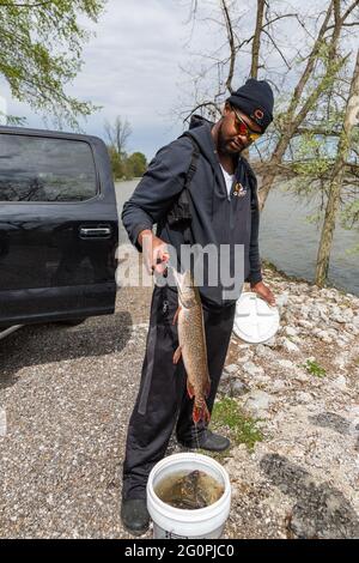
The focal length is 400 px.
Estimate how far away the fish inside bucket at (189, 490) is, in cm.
222.3
